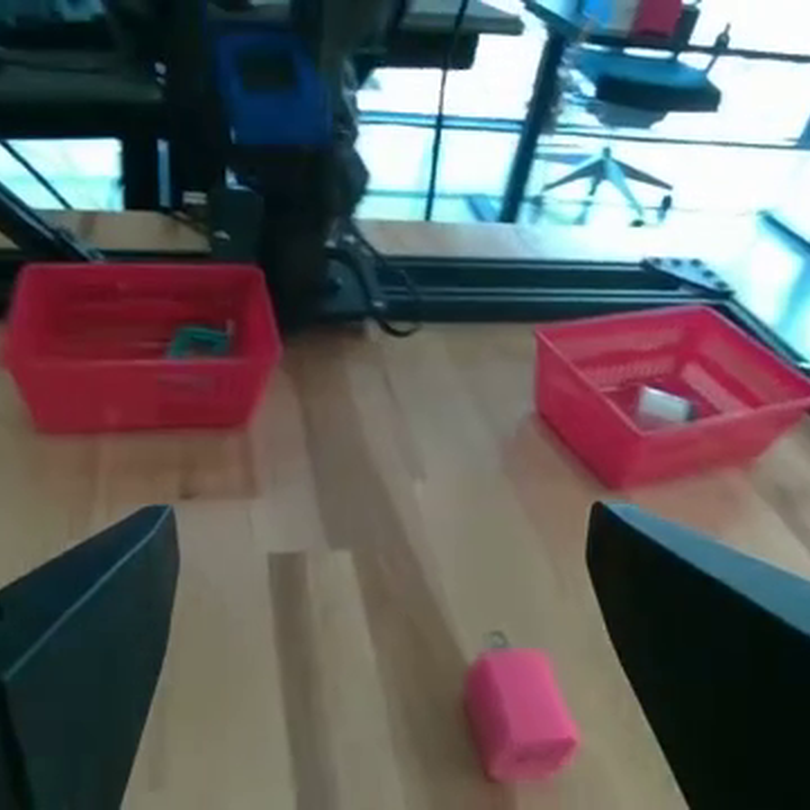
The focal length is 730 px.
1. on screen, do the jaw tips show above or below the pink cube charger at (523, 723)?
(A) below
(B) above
(B) above
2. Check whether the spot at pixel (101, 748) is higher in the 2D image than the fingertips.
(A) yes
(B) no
(B) no
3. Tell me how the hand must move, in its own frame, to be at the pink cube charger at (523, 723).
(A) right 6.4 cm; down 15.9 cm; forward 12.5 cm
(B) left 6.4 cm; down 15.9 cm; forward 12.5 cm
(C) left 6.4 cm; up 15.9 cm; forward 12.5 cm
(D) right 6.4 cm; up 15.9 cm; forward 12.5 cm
(A) right 6.4 cm; down 15.9 cm; forward 12.5 cm
